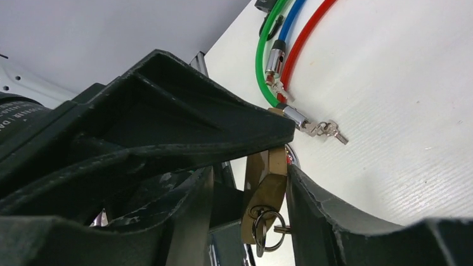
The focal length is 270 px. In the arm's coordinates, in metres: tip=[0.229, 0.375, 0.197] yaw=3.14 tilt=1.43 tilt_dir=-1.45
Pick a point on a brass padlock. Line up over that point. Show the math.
Brass padlock: pixel (265, 188)
Going straight down, the gripper lands at: (248, 169)
Offset right in the picture ~ 0.014 m
Offset up in the picture ~ -0.015 m
Picture right, in the arm's axes = (cos(yaw), sin(yaw)) = (cos(3.14), sin(3.14)) = (-1.000, 0.002)
Picture up, in the arm's axes = (-sin(yaw), cos(yaw)) = (-0.002, -1.000)
Move = offset right * picture right + offset up * picture up = 0.014 * (-1.000, 0.002) + (-0.015) * (-0.002, -1.000) = (-0.014, 0.015) m
New position = tip + move = (0.229, 0.375) + (-0.014, 0.015) = (0.215, 0.390) m
Distance to move = sqrt((-0.014)**2 + 0.015**2) = 0.021 m
Lined up already (within 0.02 m)? 0.021 >= 0.02, so no
